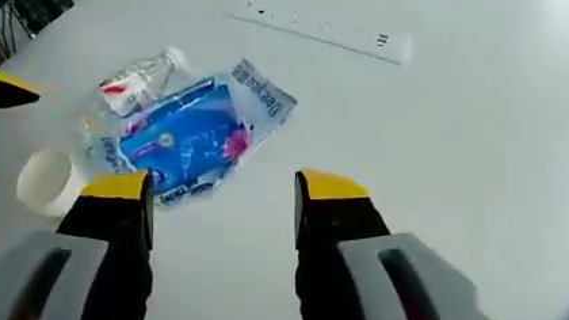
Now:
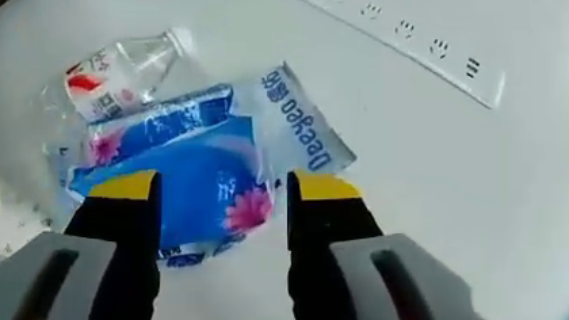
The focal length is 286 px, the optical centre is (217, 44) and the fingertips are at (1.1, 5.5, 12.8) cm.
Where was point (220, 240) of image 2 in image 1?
[222, 166]
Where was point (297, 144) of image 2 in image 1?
[259, 102]
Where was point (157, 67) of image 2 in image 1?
[161, 76]
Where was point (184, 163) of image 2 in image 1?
[191, 121]
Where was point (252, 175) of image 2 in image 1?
[234, 121]
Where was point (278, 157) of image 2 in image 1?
[249, 111]
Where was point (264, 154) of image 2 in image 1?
[240, 110]
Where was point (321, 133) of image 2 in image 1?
[273, 92]
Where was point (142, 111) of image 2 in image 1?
[155, 104]
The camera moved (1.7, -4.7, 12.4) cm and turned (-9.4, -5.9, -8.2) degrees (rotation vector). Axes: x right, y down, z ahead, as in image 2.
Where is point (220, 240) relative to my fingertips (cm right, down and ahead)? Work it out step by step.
Same point in image 1: (222, 166)
Lens distortion: too large to triangulate
Estimated depth ≈ 15.1 cm
Right of the camera ≈ 0.1 cm
Down from the camera ≈ 12.5 cm
Offset = (right, down, depth) − fingertips = (0.1, 12.5, 15.1) − (1.1, 5.5, 12.8) = (-1.0, 7.0, 2.3) cm
Between the fingers? no
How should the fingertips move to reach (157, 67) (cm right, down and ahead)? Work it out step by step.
Same point in image 1: (161, 76)
Lens distortion: small
Without the rotation = (161, 76) rotated by (9.4, 5.9, 8.2) degrees = (191, 23)
Shift in y = 23 − 67 = -44 px
Pixels from centre = 23 − 44 = -21 px
Depth = (focal length × move down − pixels from centre × move ahead) / shift = (286 × (-4.7) − (-21) × 12.4) / (-44) = (-1344.2 − (-260.4)) / (-44) = -1083.8 / (-44) = 24.6 cm
Right of the camera = (x − centre x) × depth / focal length = (157 − 217) × 24.6 / 286 = -5.2 cm
Down from the camera = (y − centre y) × depth / focal length = (67 − 44) × 24.6 / 286 = 2.0 cm
Offset = (right, down, depth) − fingertips = (-5.2, 2.0, 24.6) − (1.1, 5.5, 12.8) = (-6.3, -3.5, 11.8) cm
Between the fingers? no
